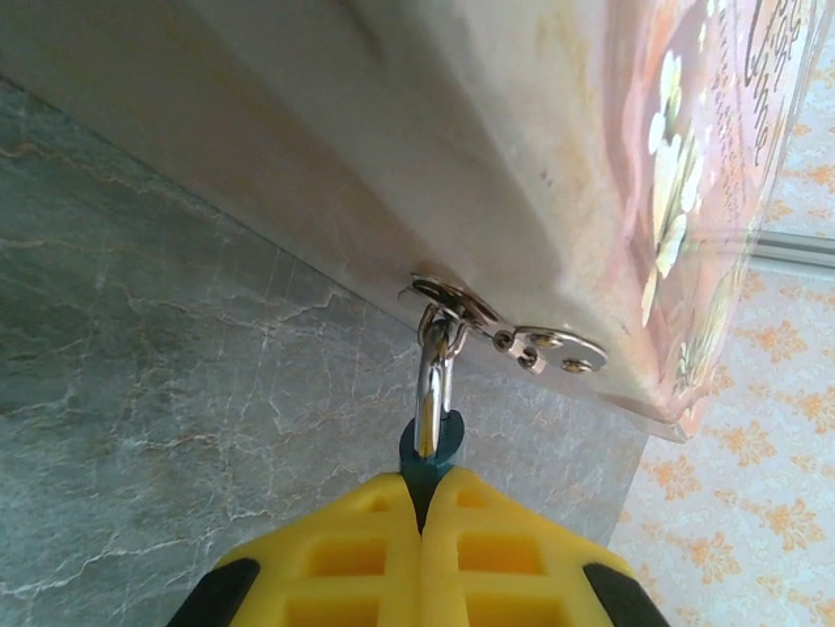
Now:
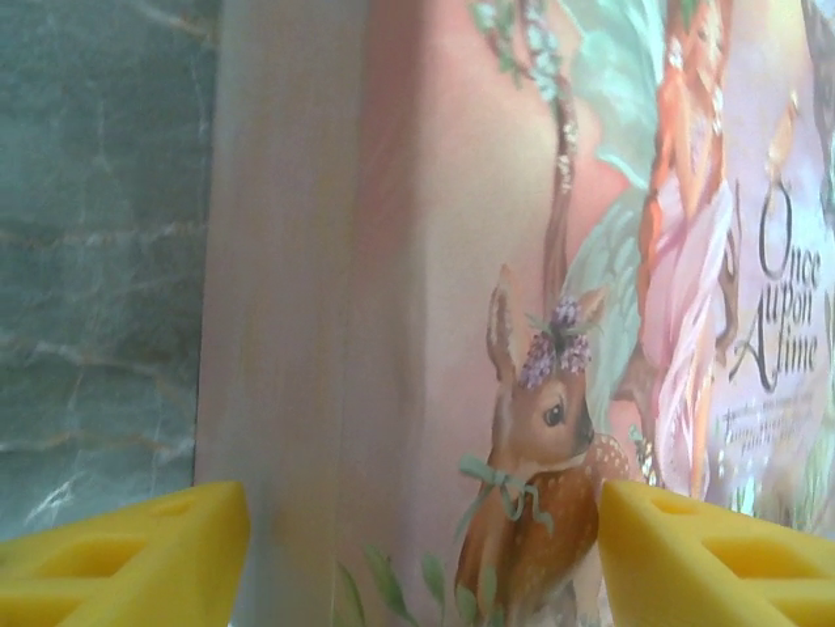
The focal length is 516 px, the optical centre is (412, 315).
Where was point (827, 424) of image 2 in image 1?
[742, 253]
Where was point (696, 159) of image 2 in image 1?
out of view
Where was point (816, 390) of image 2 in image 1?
[755, 180]
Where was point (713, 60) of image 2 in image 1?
out of view
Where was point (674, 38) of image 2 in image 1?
out of view
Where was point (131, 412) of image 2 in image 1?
out of view
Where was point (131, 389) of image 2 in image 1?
out of view
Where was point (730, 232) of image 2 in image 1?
out of view
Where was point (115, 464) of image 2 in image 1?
out of view
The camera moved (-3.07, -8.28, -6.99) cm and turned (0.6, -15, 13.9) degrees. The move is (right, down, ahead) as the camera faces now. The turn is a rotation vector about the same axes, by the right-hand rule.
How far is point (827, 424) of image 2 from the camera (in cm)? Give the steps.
Match in image 1: (742, 253)
Lens distortion: small
Corrected for the turn = (742, 253) rotated by (-0.6, 15, -13.9) degrees = (941, 129)
Parallax in y = 129 - 424 = -295 px
Pixels from centre = 129 - 315 = -186 px
Depth = (focal length * move down - pixels from centre * move ahead) / parallax = (516 * (-8.28) - (-186) * (-6.99)) / (-295) = (-4272.48 - 1300.14) / (-295) = -5572.62 / (-295) = 18.9 cm
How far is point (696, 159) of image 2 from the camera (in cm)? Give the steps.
Match in image 1: out of view, so can't triangulate
Estimated depth: about 10.5 cm
